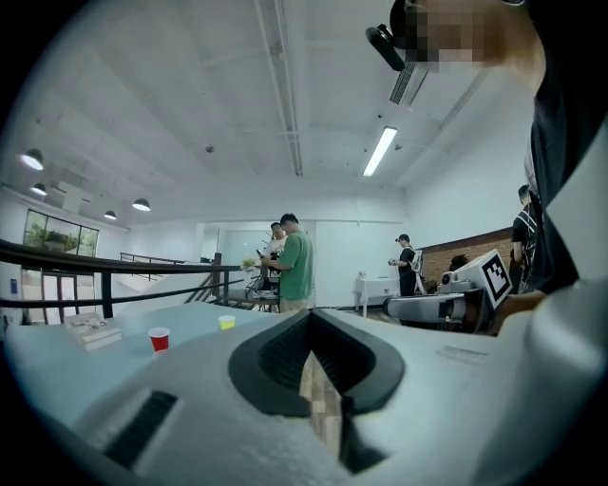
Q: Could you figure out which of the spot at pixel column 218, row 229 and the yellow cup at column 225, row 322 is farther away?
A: spot at pixel column 218, row 229
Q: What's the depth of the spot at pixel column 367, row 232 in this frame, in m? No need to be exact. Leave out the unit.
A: 3.47
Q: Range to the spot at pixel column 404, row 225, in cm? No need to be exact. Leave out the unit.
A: 344
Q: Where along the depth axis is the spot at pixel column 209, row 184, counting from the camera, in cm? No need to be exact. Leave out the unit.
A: 373
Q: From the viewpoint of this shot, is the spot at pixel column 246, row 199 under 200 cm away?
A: No
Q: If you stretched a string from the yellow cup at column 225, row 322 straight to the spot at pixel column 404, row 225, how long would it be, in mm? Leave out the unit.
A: 4216
